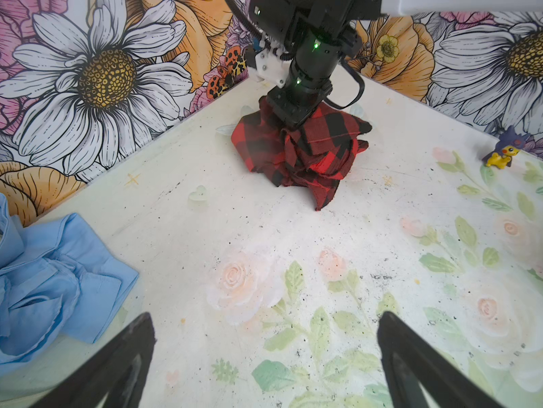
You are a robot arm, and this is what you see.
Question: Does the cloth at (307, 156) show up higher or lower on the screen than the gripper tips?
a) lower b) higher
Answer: b

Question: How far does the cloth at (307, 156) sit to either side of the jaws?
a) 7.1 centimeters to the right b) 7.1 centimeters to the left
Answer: a

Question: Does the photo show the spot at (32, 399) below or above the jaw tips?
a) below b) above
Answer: a

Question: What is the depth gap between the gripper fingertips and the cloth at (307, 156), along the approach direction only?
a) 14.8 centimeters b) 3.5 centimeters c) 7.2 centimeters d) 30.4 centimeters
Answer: d

